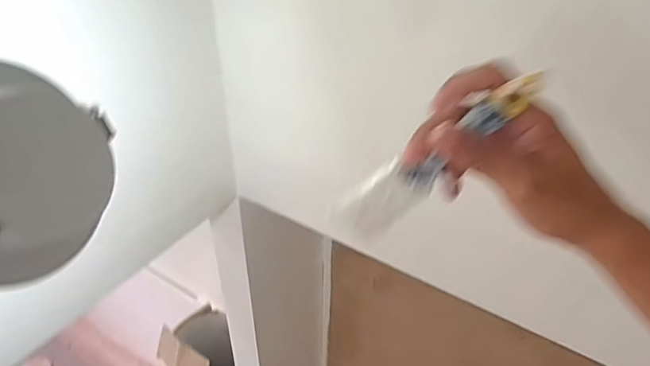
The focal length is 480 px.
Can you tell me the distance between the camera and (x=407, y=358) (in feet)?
5.169

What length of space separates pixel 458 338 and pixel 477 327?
0.312 feet

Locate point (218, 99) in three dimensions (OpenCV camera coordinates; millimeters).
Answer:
(-188, -146, 840)

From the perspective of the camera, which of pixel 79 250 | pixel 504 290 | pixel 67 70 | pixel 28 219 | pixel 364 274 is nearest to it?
pixel 28 219

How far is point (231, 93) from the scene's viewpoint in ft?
2.757

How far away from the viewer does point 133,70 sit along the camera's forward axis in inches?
27.71

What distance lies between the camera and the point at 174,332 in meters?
1.727

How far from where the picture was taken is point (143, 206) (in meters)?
0.884

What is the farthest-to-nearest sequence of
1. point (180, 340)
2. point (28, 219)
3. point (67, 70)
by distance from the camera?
point (180, 340)
point (67, 70)
point (28, 219)

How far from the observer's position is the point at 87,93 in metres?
0.649

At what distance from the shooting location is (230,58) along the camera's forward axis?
0.800 meters

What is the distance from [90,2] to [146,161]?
284 millimetres

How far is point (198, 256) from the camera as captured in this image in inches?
84.11

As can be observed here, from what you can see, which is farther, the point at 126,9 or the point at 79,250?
the point at 126,9

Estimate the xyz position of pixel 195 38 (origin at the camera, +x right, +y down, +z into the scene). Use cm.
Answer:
(-20.8, -23.1, 76.4)

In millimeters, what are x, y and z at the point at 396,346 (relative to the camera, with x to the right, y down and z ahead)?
(235, 534, 1560)

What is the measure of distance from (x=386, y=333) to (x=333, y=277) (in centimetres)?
26.6

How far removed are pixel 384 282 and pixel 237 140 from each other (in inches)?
27.35

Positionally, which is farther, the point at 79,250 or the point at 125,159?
the point at 125,159

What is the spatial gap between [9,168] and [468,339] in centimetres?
135.9

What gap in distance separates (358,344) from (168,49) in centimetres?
122.8

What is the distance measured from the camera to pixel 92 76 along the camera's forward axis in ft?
2.134

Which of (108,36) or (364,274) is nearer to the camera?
(108,36)
